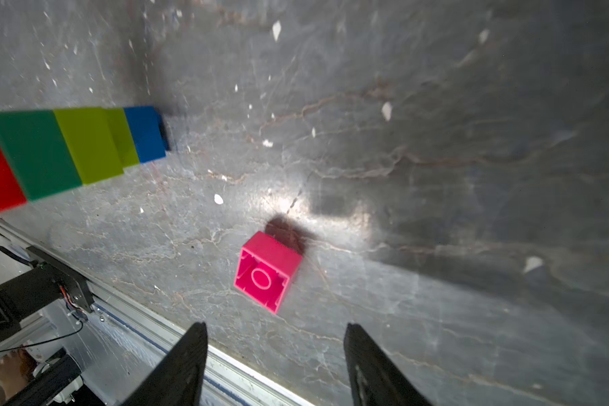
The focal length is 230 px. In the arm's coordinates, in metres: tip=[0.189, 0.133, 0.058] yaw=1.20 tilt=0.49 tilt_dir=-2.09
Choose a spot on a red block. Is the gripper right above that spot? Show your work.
Red block: pixel (269, 263)
Going straight down, the gripper lands at: (321, 262)
Error right in the image ≈ -0.024 m
Error up in the image ≈ 0.004 m
Image right, in the arm's axes = (cos(yaw), sin(yaw)) = (cos(1.20), sin(1.20)) = (0.362, 0.932)
Image up, in the arm's axes = (-sin(yaw), cos(yaw)) = (-0.932, 0.362)
Move = error right × image right + error up × image up = -0.024 × (0.362, 0.932) + 0.004 × (-0.932, 0.362) = (-0.012, -0.021) m
Target = tip + move = (0.189, 0.133) + (-0.012, -0.021) = (0.177, 0.112) m
Distance to move = √((-0.012)² + (-0.021)²) = 0.024 m
Lined up (within 0.02 m)? 0.024 ≥ 0.02, so no
